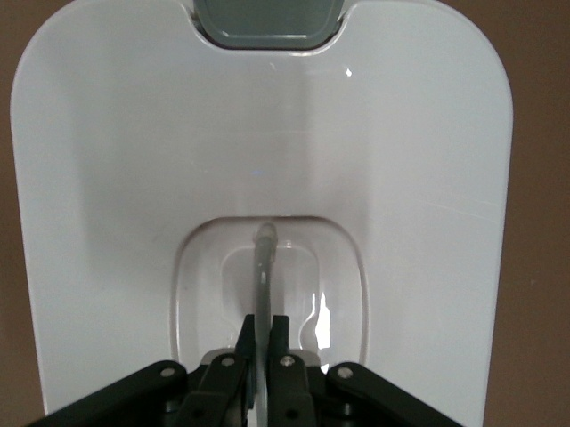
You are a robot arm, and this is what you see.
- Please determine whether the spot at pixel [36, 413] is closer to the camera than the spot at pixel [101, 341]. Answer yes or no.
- no
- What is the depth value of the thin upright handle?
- About 15.9 cm.
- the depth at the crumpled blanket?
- I can't tell, because I don't see any crumpled blanket.
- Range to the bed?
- I can't answer that: there isn't a bed in the photo.
